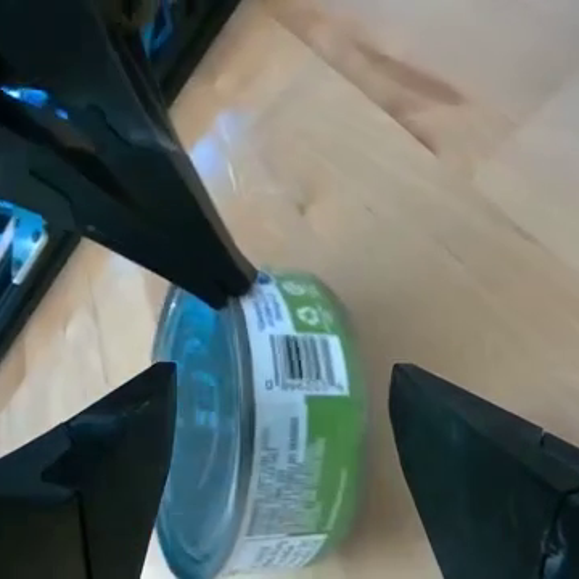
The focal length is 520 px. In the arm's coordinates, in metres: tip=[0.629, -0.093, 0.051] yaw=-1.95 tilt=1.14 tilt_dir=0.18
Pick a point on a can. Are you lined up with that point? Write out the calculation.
Can: at (267, 435)
Where the gripper would land if lowered straight down: (291, 387)
Error right in the picture ~ -0.005 m
Error up in the picture ~ -0.009 m
Picture right, in the arm's axes = (cos(yaw), sin(yaw)) = (cos(-1.95), sin(-1.95)) = (-0.370, -0.929)
Picture up, in the arm's axes = (-sin(yaw), cos(yaw)) = (0.929, -0.370)
Move = error right * picture right + error up * picture up = -0.005 * (-0.370, -0.929) + (-0.009) * (0.929, -0.370) = (-0.007, 0.008) m
New position = tip + move = (0.629, -0.093) + (-0.007, 0.008) = (0.622, -0.085) m
Length of the move = sqrt((-0.007)**2 + 0.008**2) = 0.011 m
Lined up (within 0.02 m)? 0.011 < 0.02, so yes
